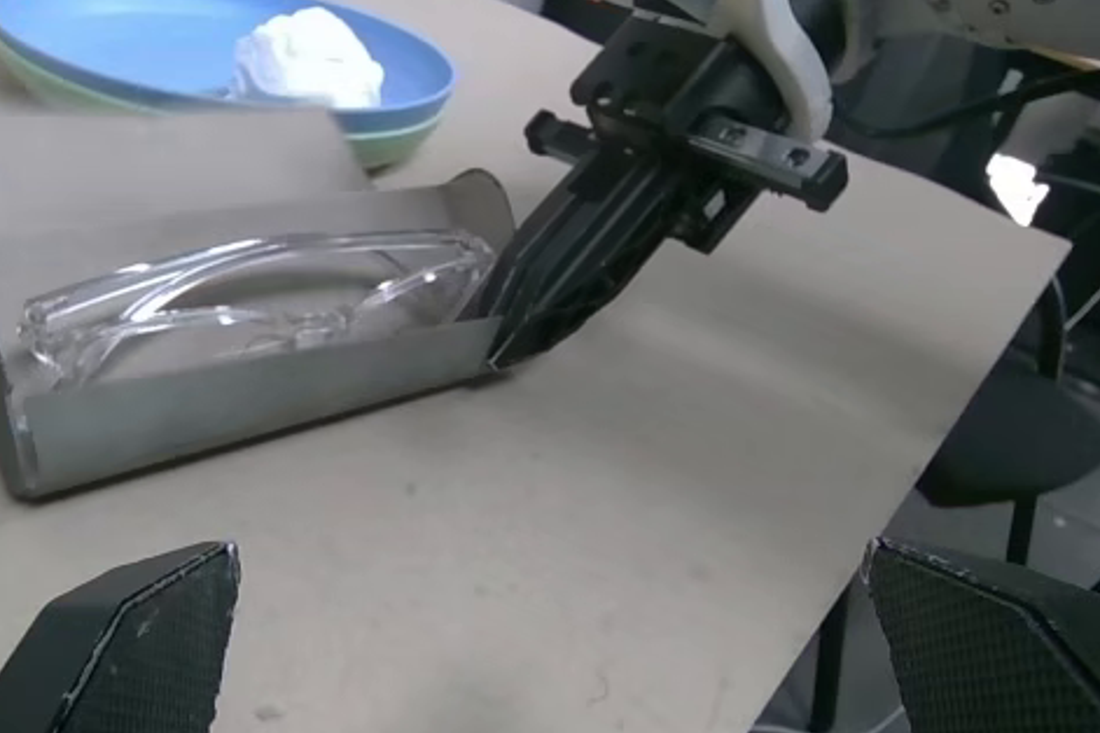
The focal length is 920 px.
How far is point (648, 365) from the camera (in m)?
0.262
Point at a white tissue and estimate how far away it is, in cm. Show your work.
Location: (304, 57)
Endpoints: (237, 44), (380, 64)
Size in pixels = √((380 − 237)² + (64 − 44)²) = 144 px
Physical size ≈ 5.7 cm
Distance from the camera = focal length × physical size ÷ size in pixels = 920 × 5.7 ÷ 144 = 36.4 cm
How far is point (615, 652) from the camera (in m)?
0.180
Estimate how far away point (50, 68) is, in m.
0.296
